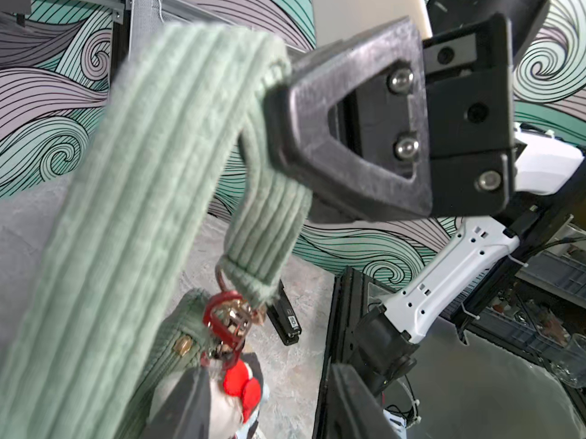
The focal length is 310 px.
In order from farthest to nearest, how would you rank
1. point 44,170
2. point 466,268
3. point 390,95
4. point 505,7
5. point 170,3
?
1. point 44,170
2. point 170,3
3. point 466,268
4. point 505,7
5. point 390,95

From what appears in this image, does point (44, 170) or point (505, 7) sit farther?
point (44, 170)

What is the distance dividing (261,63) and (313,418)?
1.719 ft

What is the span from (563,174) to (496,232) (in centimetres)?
9.7

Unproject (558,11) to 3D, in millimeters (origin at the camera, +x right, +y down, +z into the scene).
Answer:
(437, -325, 534)

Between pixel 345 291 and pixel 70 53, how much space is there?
79.1 cm

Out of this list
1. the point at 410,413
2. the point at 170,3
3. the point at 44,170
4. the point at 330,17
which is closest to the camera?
the point at 330,17

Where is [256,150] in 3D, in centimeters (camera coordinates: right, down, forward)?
(-0.8, -1.4, 6.4)

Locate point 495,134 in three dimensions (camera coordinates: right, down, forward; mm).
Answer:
(71, -29, 114)

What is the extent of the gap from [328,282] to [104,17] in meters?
0.778

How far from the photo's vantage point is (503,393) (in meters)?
0.684

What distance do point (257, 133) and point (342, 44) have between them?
4.3 cm

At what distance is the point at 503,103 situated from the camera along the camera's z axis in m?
0.113

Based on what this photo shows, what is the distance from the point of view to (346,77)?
0.248 ft

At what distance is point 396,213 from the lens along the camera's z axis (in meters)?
0.103

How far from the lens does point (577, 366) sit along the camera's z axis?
2.552ft

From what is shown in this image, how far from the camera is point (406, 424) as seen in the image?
531mm

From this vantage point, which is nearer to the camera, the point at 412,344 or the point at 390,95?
the point at 390,95

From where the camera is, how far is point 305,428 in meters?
0.462

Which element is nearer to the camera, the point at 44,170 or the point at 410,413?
the point at 410,413

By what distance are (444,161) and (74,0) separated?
780mm

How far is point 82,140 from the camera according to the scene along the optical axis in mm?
734

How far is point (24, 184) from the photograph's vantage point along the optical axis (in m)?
0.629
